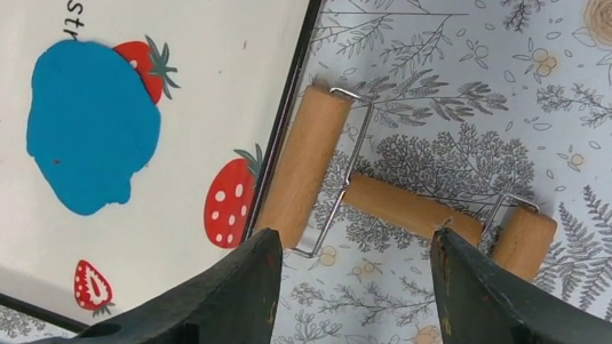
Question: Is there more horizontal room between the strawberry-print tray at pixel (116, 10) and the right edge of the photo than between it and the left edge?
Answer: Yes.

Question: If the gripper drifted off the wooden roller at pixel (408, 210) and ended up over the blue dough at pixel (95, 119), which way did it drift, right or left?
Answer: Left.

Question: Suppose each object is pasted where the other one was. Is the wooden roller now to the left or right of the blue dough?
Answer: Left.

